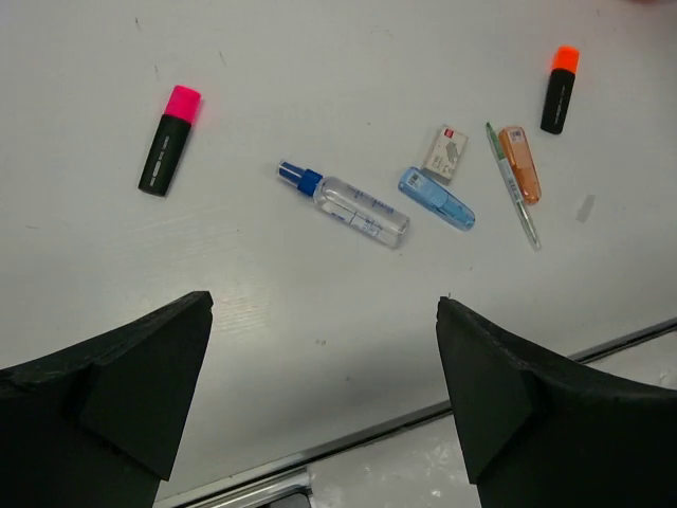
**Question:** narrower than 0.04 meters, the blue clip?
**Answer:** yes

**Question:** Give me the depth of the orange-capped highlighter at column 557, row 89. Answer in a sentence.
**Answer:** From where the picture was taken, the orange-capped highlighter at column 557, row 89 is about 0.454 meters away.

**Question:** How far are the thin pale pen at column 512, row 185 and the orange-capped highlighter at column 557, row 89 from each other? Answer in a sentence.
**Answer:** The straight-line distance between the thin pale pen and the orange-capped highlighter at column 557, row 89 is 0.130 meters.

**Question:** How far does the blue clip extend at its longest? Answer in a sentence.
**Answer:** Taking its longest dimension, the blue clip measures about 0.085 meters.

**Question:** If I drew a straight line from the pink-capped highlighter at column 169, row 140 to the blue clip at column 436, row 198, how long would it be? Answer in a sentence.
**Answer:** In the real scene, the pink-capped highlighter at column 169, row 140 and the blue clip are separated by 0.253 meters, point to point.

